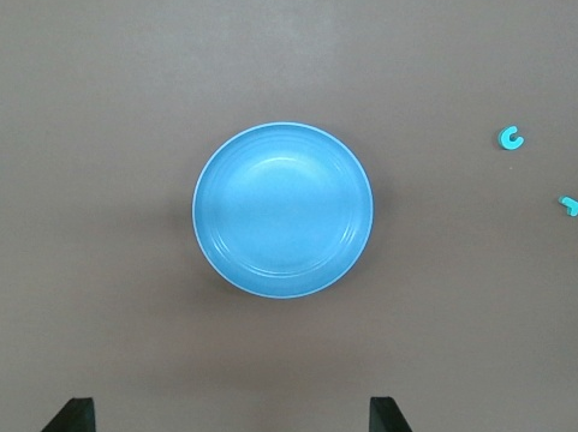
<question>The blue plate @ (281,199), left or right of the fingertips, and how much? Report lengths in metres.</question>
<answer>right: 0.03</answer>
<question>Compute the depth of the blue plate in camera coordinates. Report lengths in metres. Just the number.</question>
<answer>0.53</answer>
